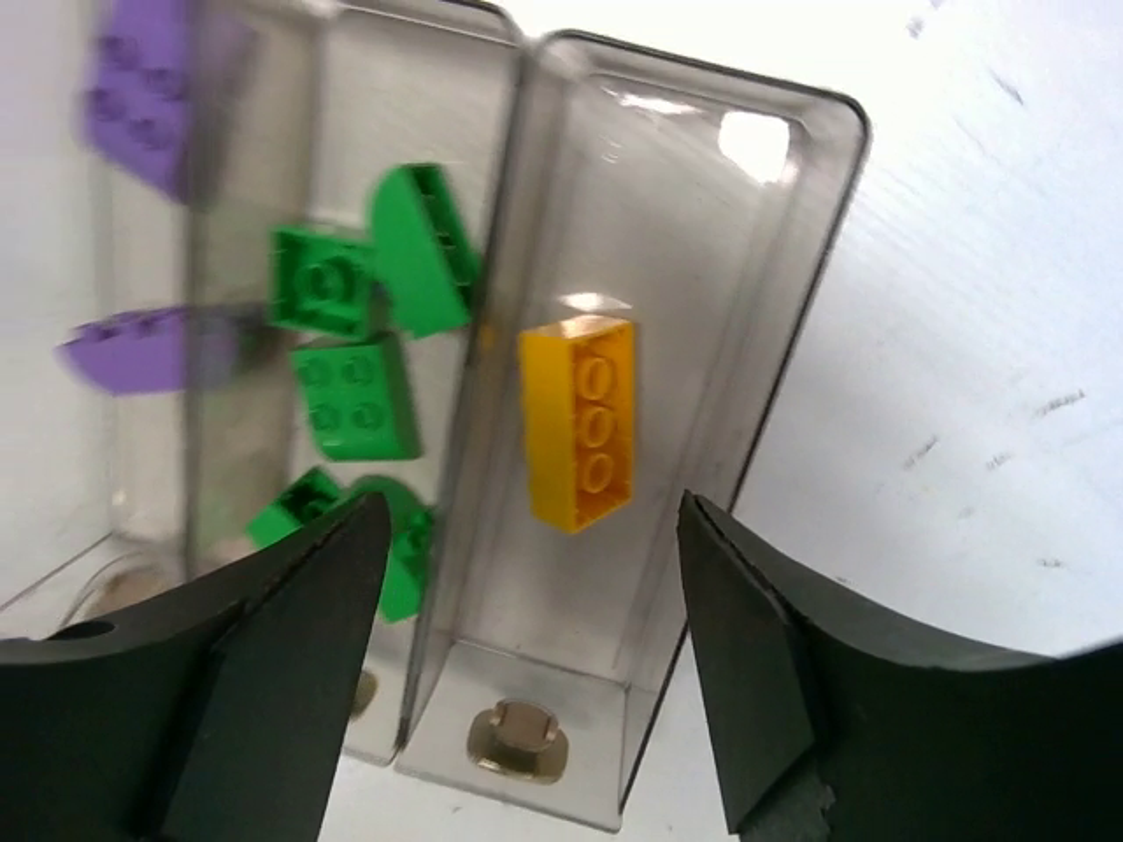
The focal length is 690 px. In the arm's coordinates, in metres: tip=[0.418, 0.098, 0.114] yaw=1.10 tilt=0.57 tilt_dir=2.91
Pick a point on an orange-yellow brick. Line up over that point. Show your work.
Orange-yellow brick: pixel (574, 360)
Where the gripper would land: (572, 417)
Error right in the image ≈ 0.000 m
Error up in the image ≈ 0.016 m
Image right, in the arm's axes = (cos(yaw), sin(yaw)) = (cos(1.10), sin(1.10)) = (0.454, 0.891)
Image up, in the arm's axes = (-sin(yaw), cos(yaw)) = (-0.891, 0.454)
Move = error right × image right + error up × image up = 0.000 × (0.454, 0.891) + 0.016 × (-0.891, 0.454) = (-0.014, 0.007) m
New position = tip + move = (0.418, 0.098) + (-0.014, 0.007) = (0.404, 0.105) m
Distance to move = √((-0.014)² + 0.007²) = 0.016 m
Lined up to begin with (within 0.02 m)? 0.016 < 0.02, so yes
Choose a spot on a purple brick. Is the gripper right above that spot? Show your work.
Purple brick: pixel (146, 97)
Where the gripper would land: (572, 417)
Error right in the image ≈ -0.132 m
Error up in the image ≈ 0.091 m
Image right, in the arm's axes = (cos(yaw), sin(yaw)) = (cos(1.10), sin(1.10)) = (0.454, 0.891)
Image up, in the arm's axes = (-sin(yaw), cos(yaw)) = (-0.891, 0.454)
Move = error right × image right + error up × image up = -0.132 × (0.454, 0.891) + 0.091 × (-0.891, 0.454) = (-0.141, -0.076) m
New position = tip + move = (0.418, 0.098) + (-0.141, -0.076) = (0.277, 0.022) m
Distance to move = √((-0.141)² + (-0.076)²) = 0.160 m
Lined up (within 0.02 m)? 0.160 ≥ 0.02, so no
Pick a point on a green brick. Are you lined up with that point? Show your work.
Green brick: pixel (353, 385)
Where the gripper would land: (572, 417)
Error right in the image ≈ -0.075 m
Error up in the image ≈ 0.003 m
Image right, in the arm's axes = (cos(yaw), sin(yaw)) = (cos(1.10), sin(1.10)) = (0.454, 0.891)
Image up, in the arm's axes = (-sin(yaw), cos(yaw)) = (-0.891, 0.454)
Move = error right × image right + error up × image up = -0.075 × (0.454, 0.891) + 0.003 × (-0.891, 0.454) = (-0.037, -0.065) m
New position = tip + move = (0.418, 0.098) + (-0.037, -0.065) = (0.381, 0.033) m
Distance to move = √((-0.037)² + (-0.065)²) = 0.075 m
Lined up (within 0.02 m)? 0.075 ≥ 0.02, so no
